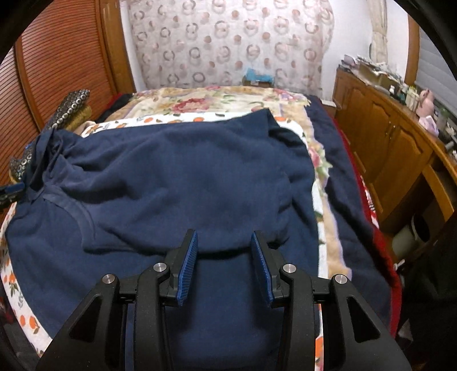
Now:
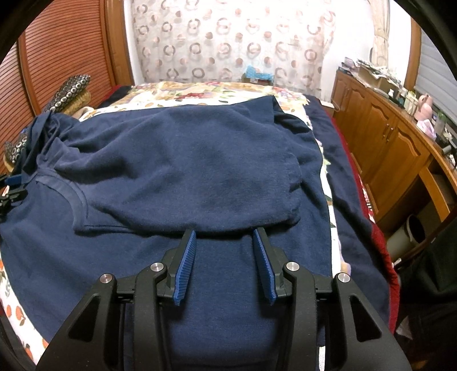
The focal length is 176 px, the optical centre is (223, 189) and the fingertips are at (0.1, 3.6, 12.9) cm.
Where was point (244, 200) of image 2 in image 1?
[236, 222]
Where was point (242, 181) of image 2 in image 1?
[234, 203]
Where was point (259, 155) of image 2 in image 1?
[251, 176]
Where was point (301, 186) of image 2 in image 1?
[292, 205]
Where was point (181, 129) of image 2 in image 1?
[177, 151]
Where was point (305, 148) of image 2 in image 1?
[298, 164]
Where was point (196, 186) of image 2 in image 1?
[192, 207]
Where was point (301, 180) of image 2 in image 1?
[291, 200]
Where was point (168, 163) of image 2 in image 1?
[165, 185]
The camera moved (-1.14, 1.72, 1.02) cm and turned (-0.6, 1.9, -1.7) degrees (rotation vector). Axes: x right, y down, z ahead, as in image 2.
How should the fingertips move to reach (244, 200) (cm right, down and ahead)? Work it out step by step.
Same point in image 1: (236, 222)
Lens distortion: small
With the camera's turn undone = (236, 222) rotated by (0.6, -1.9, 1.7) degrees = (229, 220)
Disparity in y = 220 - 200 = 20 px
Pixels from centre = 220 - 189 = 31 px
Depth = (focal length * move down - pixels from centre * move ahead) / disparity = (176 * 1.72 - 31 * 1.02) / 20 = (302.72 - 31.62) / 20 = 271.1 / 20 = 13.6 cm
Right of the camera = (x - centre x) * depth / focal length = (244 - 223) * 13.6 / 176 = 1.6 cm
Down from the camera = (y - centre y) * depth / focal length = (200 - 189) * 13.6 / 176 = 0.8 cm
From the fingertips = (right, down, depth) - fingertips = (1.6, 0.8, 13.6) - (0.1, 3.6, 12.9) = (1.5, -2.8, 0.7) cm
Between the fingers? no
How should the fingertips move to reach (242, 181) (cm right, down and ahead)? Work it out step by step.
Same point in image 1: (234, 203)
Lens distortion: small
With the camera's turn undone = (234, 203) rotated by (0.6, -1.9, 1.7) degrees = (228, 201)
Disparity in y = 201 - 181 = 20 px
Pixels from centre = 201 - 189 = 12 px
Depth = (focal length * move down - pixels from centre * move ahead) / disparity = (176 * 1.72 - 12 * 1.02) / 20 = (302.72 - 12.24) / 20 = 290.48 / 20 = 14.5 cm
Right of the camera = (x - centre x) * depth / focal length = (242 - 223) * 14.5 / 176 = 1.6 cm
Down from the camera = (y - centre y) * depth / focal length = (181 - 189) * 14.5 / 176 = -0.7 cm
From the fingertips = (right, down, depth) - fingertips = (1.6, -0.7, 14.5) - (0.1, 3.6, 12.9) = (1.5, -4.3, 1.6) cm
Between the fingers? no
